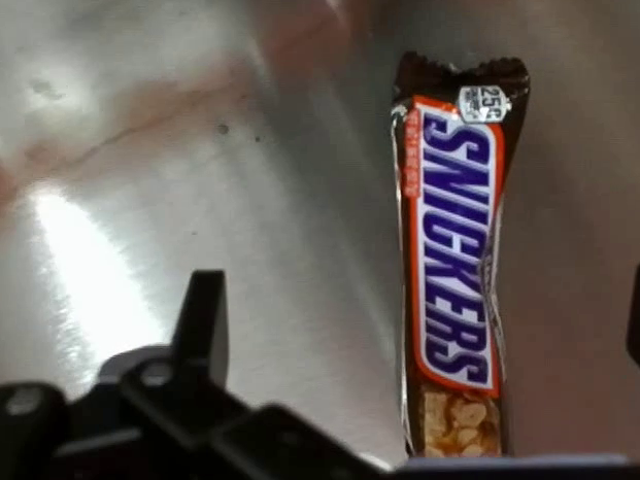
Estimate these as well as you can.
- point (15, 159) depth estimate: 22.9 cm
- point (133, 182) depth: 22.9 cm
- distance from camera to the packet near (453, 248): 21.2 cm
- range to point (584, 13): 21.3 cm
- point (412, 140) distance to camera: 20.9 cm
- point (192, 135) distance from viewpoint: 22.5 cm
